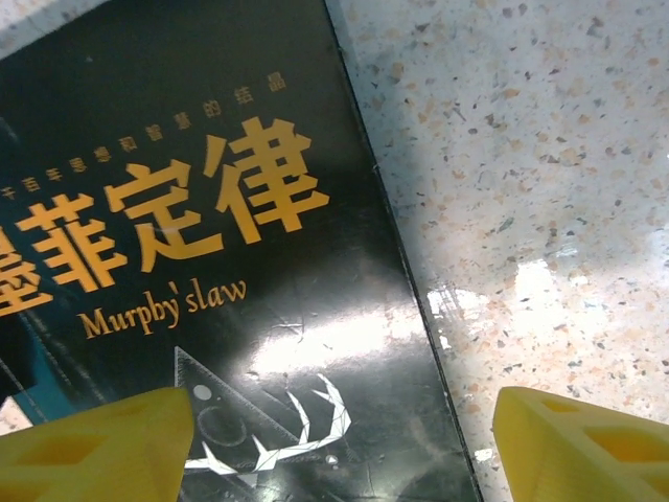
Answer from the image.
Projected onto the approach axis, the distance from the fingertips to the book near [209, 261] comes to 3 cm.
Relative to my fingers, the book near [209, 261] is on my left.
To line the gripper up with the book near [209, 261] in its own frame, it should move 4 cm left and 2 cm up.
